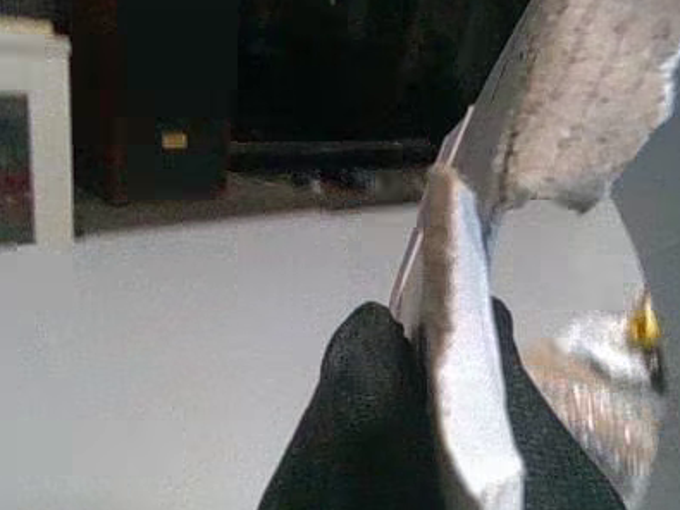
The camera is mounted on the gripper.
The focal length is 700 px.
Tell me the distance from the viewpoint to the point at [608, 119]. 75 millimetres
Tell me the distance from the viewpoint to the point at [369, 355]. 73 millimetres
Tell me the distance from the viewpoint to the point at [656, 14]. 73 millimetres
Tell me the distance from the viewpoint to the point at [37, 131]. 1046 millimetres
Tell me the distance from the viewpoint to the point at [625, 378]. 506 millimetres
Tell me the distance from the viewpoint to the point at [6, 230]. 1099 millimetres
